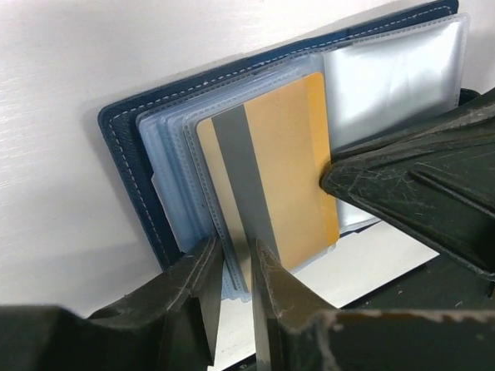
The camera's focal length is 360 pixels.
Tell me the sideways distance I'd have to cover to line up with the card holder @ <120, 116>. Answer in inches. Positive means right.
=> -1.5
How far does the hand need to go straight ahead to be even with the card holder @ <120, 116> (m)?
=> 0.016
